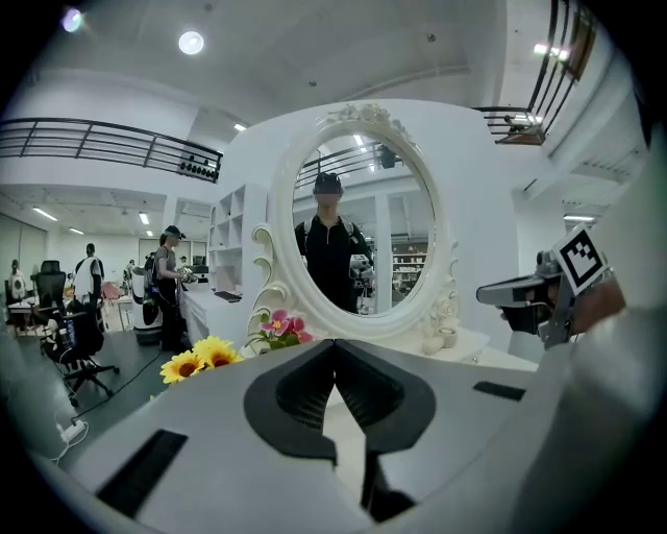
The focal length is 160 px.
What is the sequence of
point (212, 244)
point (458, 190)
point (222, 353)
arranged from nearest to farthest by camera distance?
point (222, 353), point (458, 190), point (212, 244)

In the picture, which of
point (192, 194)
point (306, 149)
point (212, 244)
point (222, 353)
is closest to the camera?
point (222, 353)

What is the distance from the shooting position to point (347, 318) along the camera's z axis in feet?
1.171

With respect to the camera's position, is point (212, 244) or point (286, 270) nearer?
point (286, 270)

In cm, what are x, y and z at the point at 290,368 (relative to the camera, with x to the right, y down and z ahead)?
(-2.2, 5.3, 7.0)

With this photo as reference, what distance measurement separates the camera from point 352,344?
97 mm

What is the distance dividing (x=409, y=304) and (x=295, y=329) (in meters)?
0.339

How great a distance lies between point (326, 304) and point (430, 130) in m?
1.161

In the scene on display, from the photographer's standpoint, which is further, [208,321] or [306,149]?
[208,321]

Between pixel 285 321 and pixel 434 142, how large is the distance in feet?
3.803

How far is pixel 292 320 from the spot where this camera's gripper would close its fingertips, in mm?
186

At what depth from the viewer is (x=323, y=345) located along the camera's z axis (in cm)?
9.8

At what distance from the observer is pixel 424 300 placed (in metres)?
0.426

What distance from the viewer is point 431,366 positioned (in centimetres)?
6.3

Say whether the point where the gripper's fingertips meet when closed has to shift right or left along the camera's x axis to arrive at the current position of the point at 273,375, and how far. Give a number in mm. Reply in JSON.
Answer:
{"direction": "left", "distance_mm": 36}

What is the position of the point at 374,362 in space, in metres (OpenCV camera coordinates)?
(0.022, 0.051, 0.074)

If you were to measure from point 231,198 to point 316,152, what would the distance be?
1.652m

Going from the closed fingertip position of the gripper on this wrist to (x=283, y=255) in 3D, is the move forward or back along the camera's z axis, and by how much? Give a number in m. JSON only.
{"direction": "forward", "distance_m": 0.209}

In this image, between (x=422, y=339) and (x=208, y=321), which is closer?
(x=422, y=339)

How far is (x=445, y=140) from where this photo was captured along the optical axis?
660 millimetres

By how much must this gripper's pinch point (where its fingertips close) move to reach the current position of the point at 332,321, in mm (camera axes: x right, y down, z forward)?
(-8, 76, 236)

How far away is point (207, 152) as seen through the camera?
256.6cm

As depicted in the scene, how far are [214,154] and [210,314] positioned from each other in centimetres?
382.4

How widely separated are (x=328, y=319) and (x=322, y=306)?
0.036m

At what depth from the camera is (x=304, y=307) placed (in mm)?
331

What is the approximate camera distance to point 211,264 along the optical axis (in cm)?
176.5

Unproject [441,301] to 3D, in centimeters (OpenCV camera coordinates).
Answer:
(35.3, 12.0, 44.8)
